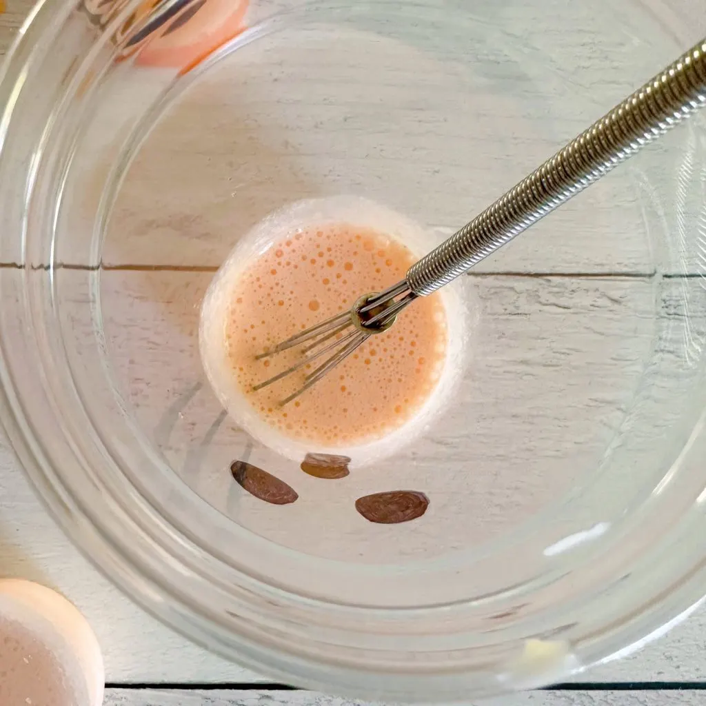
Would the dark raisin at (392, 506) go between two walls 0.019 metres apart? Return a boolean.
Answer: true
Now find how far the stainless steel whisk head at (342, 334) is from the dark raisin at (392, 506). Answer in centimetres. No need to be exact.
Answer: The 3D distance between the dark raisin at (392, 506) and the stainless steel whisk head at (342, 334) comes to 5 centimetres.
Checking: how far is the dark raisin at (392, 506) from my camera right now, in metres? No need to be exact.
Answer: In this image, the depth of the dark raisin at (392, 506) is roughly 0.27 metres.
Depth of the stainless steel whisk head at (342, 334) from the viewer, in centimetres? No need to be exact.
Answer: The depth of the stainless steel whisk head at (342, 334) is 28 centimetres.
